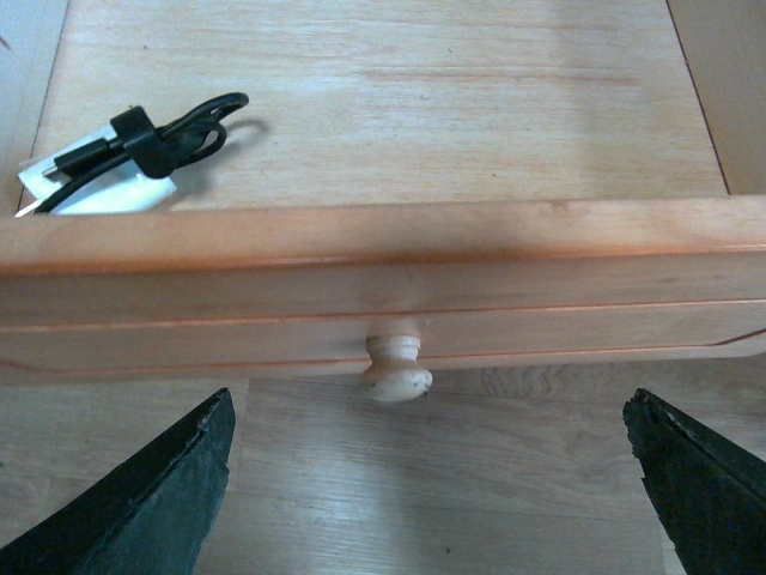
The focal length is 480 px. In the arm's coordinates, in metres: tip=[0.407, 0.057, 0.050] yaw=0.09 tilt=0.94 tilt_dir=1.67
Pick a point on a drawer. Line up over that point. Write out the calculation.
Drawer: pixel (383, 301)
Spot straight below the gripper: (392, 479)
Gap right in the image ~ -0.008 m
Gap up in the image ~ 0.029 m
Image right, in the arm's axes = (cos(yaw), sin(yaw)) = (cos(0.09), sin(0.09)) = (0.996, 0.090)
Image up, in the arm's axes = (-sin(yaw), cos(yaw)) = (-0.090, 0.996)
Move = gap right * image right + gap up * image up = -0.008 * (0.996, 0.090) + 0.029 * (-0.090, 0.996) = (-0.011, 0.028) m
Target = tip + move = (0.407, 0.057) + (-0.011, 0.028) = (0.396, 0.085) m
Distance to move = sqrt((-0.011)**2 + 0.028**2) = 0.030 m
Lined up before moving (within 0.02 m)? 0.030 >= 0.02, so no
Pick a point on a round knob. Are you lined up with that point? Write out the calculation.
Round knob: pixel (397, 365)
Spot straight below the gripper: (392, 479)
Gap right in the image ~ -0.004 m
Gap up in the image ~ 0.021 m
Image right, in the arm's axes = (cos(yaw), sin(yaw)) = (cos(0.09), sin(0.09)) = (0.996, 0.090)
Image up, in the arm's axes = (-sin(yaw), cos(yaw)) = (-0.090, 0.996)
Move = gap right * image right + gap up * image up = -0.004 * (0.996, 0.090) + 0.021 * (-0.090, 0.996) = (-0.006, 0.021) m
Target = tip + move = (0.407, 0.057) + (-0.006, 0.021) = (0.401, 0.078) m
Distance to move = sqrt((-0.006)**2 + 0.021**2) = 0.022 m
Lined up (within 0.02 m)? 0.022 >= 0.02, so no
